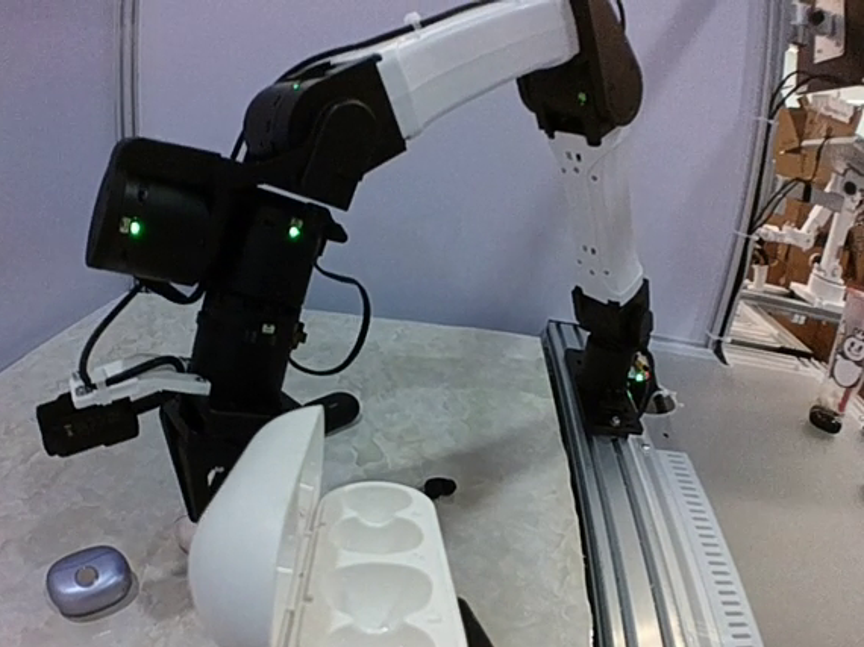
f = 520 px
Distance of the white case @ x=356, y=621 from the lens? A rough figure will do. 7cm
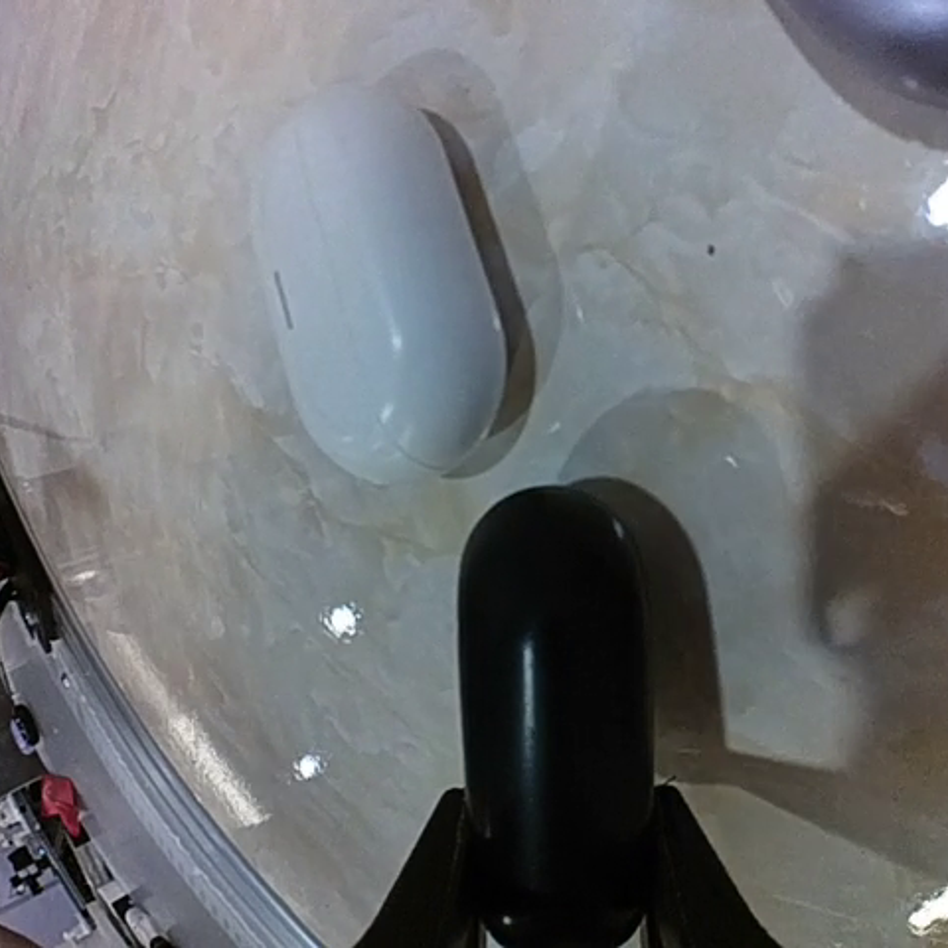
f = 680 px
Distance of the white case @ x=384, y=307 from the lens? A rough figure will do. 9cm
